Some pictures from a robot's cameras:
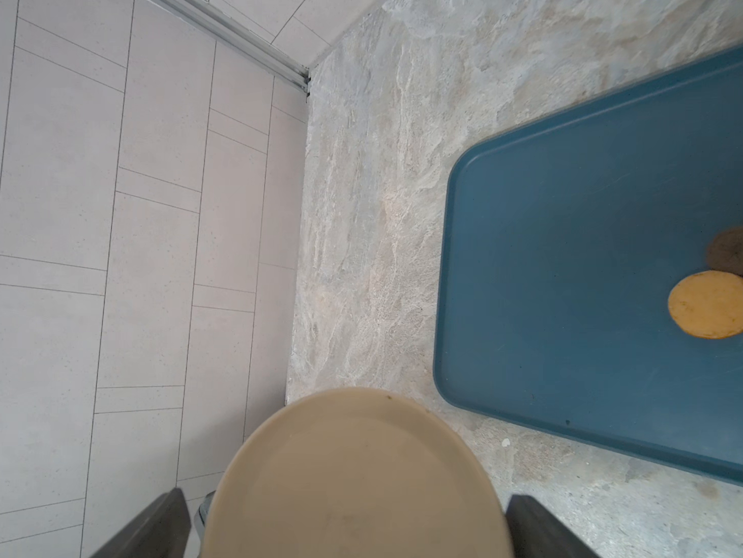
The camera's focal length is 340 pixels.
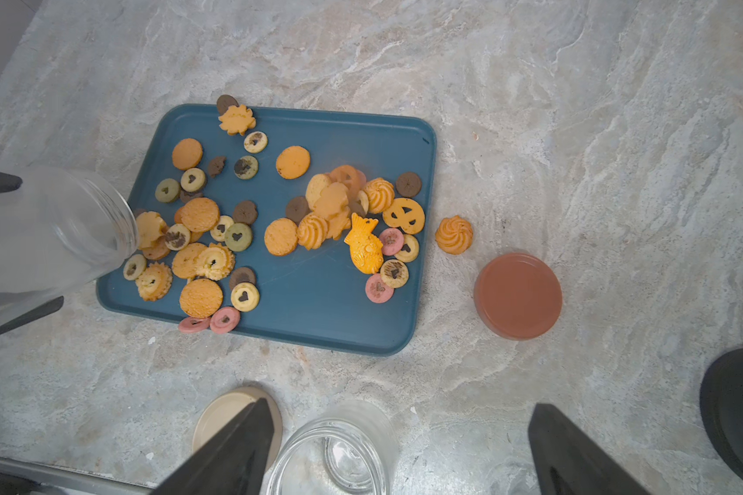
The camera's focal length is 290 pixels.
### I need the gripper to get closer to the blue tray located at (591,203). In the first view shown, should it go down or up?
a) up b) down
a)

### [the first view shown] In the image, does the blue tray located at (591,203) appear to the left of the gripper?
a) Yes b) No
b)

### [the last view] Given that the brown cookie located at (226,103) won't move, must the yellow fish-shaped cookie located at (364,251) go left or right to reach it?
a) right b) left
b)

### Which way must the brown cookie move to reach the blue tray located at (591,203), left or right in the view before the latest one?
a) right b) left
b)

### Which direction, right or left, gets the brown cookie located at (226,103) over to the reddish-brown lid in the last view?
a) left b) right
b)

